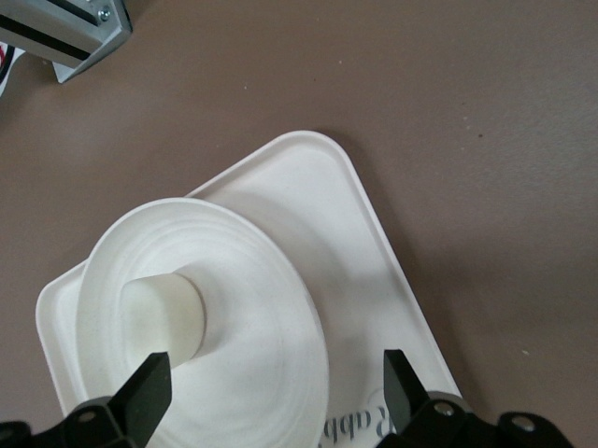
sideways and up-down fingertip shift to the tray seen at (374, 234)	Right: 5.2 centimeters, then up: 4.9 centimeters
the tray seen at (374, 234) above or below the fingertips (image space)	Above
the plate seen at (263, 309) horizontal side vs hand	Left
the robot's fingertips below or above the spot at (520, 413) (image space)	Above
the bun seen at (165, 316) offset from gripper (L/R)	Left: 6.9 centimeters
